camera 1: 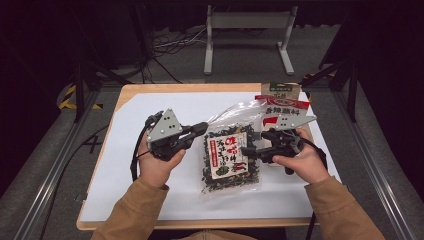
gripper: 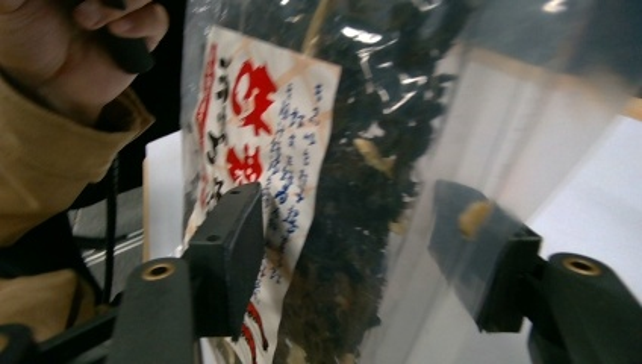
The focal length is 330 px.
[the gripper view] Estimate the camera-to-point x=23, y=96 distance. around 22.1cm
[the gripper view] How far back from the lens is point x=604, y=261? around 22.9cm
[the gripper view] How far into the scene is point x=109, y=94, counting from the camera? around 24.6cm
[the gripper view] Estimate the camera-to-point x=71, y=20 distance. around 20.2cm
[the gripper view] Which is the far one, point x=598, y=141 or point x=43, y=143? point x=598, y=141
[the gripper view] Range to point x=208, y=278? around 7.0cm
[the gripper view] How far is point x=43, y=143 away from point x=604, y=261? around 41.5cm
